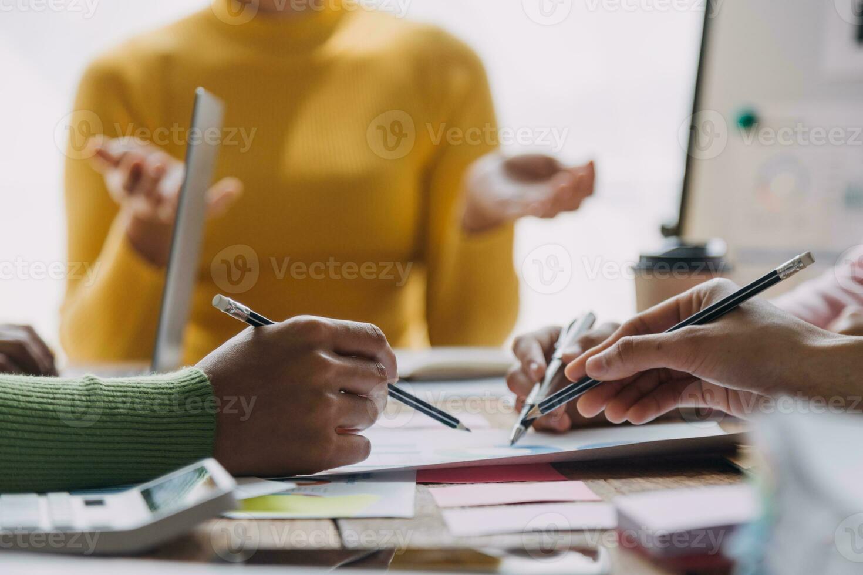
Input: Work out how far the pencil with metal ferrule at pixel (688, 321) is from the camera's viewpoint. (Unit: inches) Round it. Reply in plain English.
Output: About 25 inches.
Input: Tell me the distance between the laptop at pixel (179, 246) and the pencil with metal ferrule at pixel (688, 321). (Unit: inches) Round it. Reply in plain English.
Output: About 15 inches, straight-line.
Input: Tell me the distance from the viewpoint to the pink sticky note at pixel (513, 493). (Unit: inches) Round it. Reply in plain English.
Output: Depth: 23 inches.
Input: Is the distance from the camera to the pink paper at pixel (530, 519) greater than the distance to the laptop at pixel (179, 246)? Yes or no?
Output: no
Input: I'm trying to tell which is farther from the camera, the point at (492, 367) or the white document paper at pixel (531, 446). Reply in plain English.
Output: Probably the point at (492, 367).
